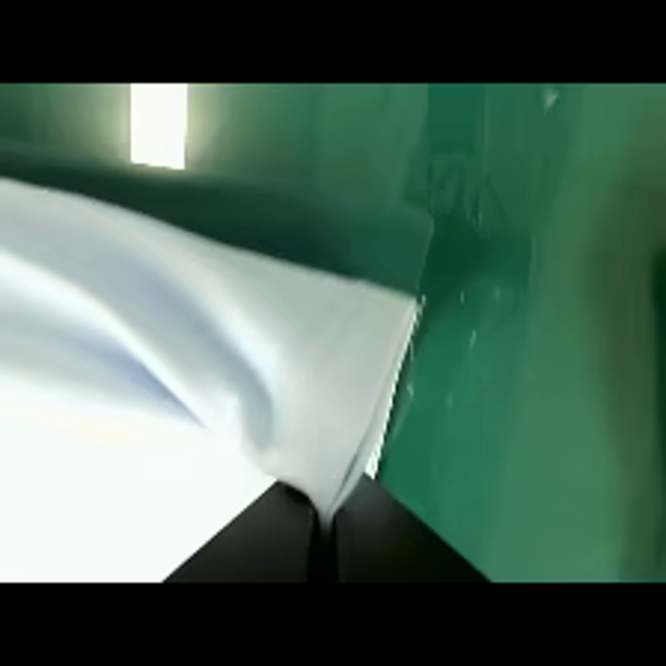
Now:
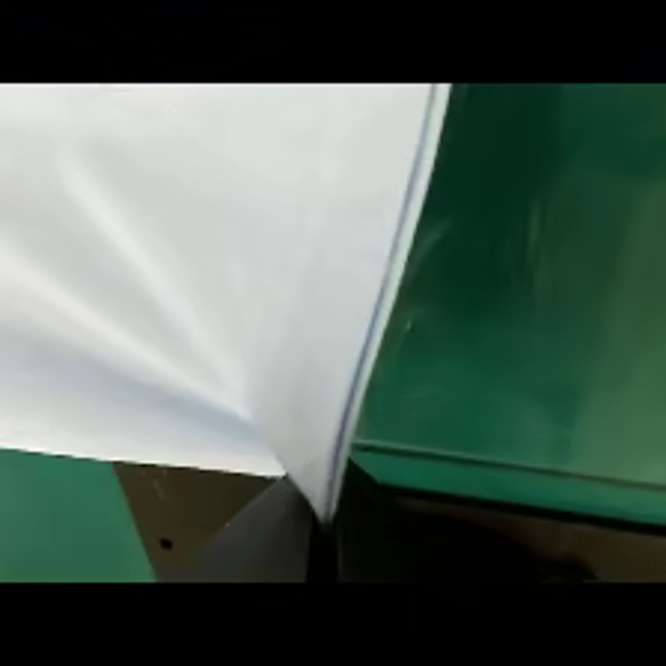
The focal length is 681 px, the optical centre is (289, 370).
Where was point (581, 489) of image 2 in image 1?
out of view
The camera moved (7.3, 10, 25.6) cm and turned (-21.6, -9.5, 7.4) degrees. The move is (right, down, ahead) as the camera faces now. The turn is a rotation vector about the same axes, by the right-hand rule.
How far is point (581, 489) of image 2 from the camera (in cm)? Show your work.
In image 1: out of view, so can't triangulate
Estimated depth ≈ 27.3 cm
